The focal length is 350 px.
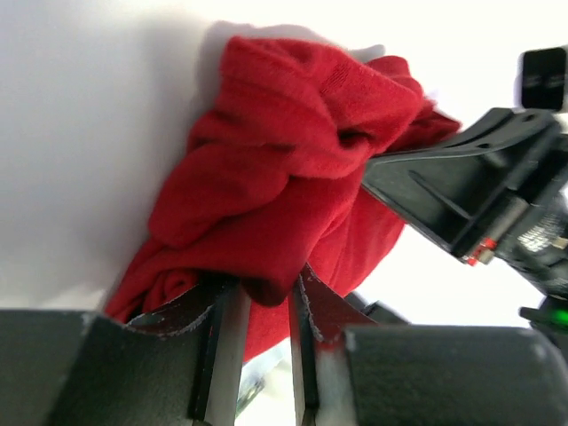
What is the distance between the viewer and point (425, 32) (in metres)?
0.178

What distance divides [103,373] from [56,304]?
0.275 ft

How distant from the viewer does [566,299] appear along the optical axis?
0.266 meters

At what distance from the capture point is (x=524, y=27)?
0.350 meters

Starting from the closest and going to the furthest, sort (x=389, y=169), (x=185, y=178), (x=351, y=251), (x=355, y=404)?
(x=355, y=404)
(x=185, y=178)
(x=389, y=169)
(x=351, y=251)

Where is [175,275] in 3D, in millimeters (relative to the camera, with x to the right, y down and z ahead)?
(-35, 20, 114)

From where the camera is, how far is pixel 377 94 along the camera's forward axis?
134 mm

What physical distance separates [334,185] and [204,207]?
0.189 feet

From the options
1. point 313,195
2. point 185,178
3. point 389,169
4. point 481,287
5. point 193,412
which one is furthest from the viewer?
point 481,287

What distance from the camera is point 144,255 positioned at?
11.9 centimetres

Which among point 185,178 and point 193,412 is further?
point 185,178

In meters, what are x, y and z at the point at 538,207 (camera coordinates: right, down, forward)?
(0.156, -0.005, 0.210)

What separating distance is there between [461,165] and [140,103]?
20.0cm

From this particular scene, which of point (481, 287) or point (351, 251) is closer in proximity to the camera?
point (351, 251)

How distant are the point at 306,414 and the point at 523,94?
0.927 feet

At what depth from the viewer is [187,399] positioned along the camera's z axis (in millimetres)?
67

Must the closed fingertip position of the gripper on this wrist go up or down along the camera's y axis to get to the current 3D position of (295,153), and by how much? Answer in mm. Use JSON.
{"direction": "up", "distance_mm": 38}

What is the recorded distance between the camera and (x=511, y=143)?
8.20 inches

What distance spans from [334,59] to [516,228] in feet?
0.570

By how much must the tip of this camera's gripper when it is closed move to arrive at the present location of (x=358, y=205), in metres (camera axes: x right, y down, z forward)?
(0.055, -0.024, 0.075)

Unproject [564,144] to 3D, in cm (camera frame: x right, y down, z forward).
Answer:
(16.9, -4.3, 20.7)

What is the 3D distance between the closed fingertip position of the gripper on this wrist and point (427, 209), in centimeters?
12.6

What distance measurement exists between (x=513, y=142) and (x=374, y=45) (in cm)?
12.1

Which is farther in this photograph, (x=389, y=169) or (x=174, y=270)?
(x=389, y=169)

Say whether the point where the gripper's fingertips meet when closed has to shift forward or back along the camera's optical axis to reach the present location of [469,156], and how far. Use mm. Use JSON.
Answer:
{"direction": "forward", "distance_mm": 66}

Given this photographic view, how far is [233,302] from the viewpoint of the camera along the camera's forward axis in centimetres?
11.5

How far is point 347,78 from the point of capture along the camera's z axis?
120 mm
